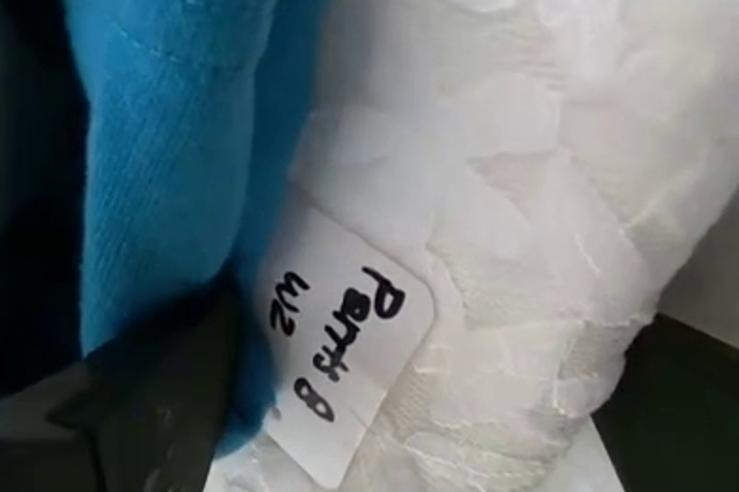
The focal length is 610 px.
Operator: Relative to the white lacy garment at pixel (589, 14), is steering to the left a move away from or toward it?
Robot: away from
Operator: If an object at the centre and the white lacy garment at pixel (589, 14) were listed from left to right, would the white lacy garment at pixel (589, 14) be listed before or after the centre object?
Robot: after
